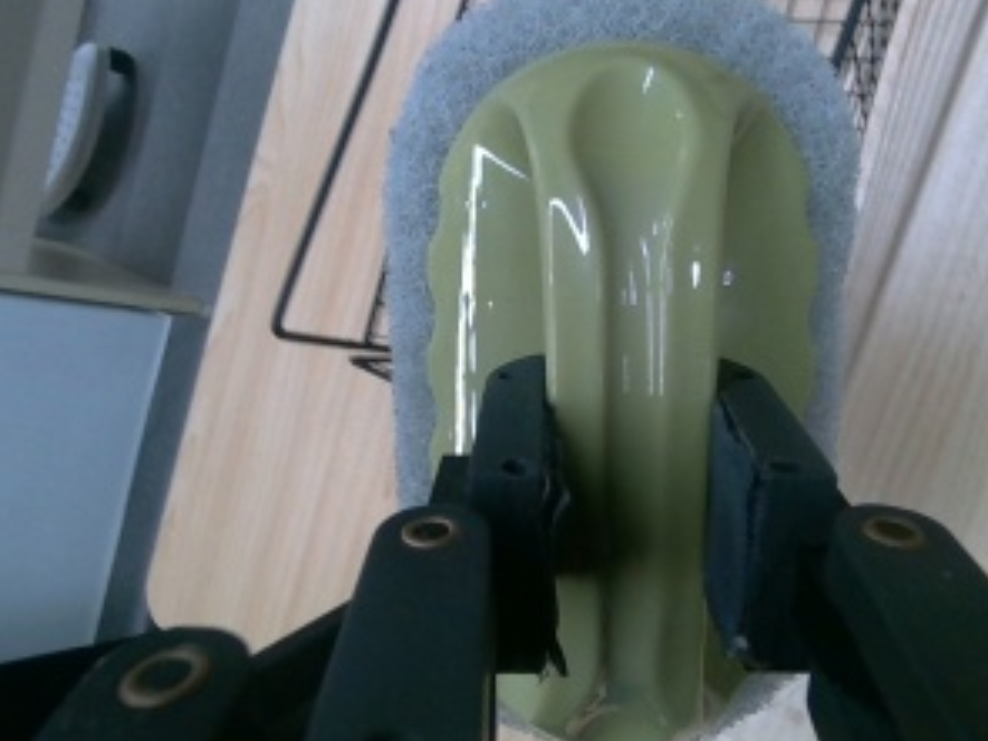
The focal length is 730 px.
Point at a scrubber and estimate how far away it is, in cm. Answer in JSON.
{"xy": [621, 165], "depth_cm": 8.8}
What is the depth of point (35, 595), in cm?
134.9
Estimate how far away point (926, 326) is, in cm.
25.5
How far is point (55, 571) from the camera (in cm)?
136.6
